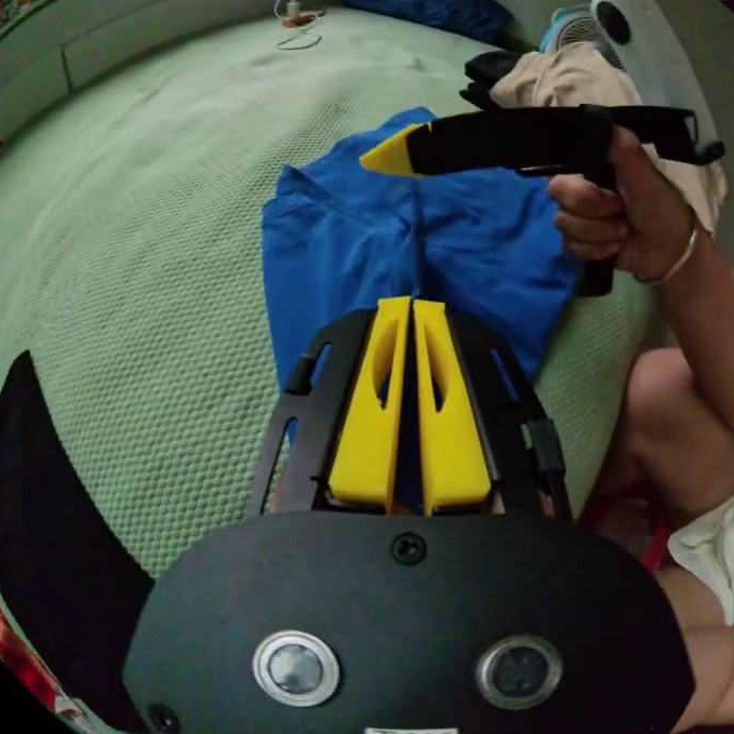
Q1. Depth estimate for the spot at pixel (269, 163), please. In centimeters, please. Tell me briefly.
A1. It's roughly 33.3 centimeters from the lens.

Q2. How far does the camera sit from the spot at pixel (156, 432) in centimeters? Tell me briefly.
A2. It's 22.5 centimeters away.

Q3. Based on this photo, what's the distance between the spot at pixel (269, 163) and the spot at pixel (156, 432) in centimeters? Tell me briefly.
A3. I'd say 33.8 centimeters.

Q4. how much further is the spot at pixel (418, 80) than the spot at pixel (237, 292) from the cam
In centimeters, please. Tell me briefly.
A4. The gap is 18.1 centimeters.

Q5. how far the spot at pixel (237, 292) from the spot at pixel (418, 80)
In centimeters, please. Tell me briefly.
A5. approx 60.8 centimeters

